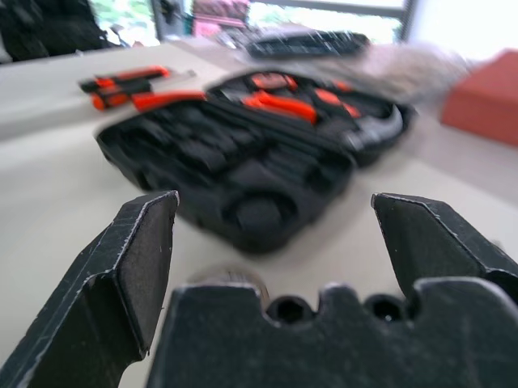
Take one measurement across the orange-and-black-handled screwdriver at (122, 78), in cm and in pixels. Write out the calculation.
Real size ≈ 14.1 cm
Edge pixels: (79, 87), (167, 69)
Apparent size = √((167 - 79)² + (87 - 69)²) = 90 px
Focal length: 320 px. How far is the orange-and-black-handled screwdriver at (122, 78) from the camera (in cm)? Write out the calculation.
Distance from the camera = focal length · real size / apparent size = 320 · 14.1 / 90 = 50.1 cm
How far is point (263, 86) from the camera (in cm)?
43.2
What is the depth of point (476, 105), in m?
0.363
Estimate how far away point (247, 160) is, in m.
0.301
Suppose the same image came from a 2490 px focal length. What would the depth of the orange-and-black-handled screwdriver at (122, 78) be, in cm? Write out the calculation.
Distance from the camera = focal length · real size / apparent size = 2490 · 14.1 / 90 = 390.1 cm
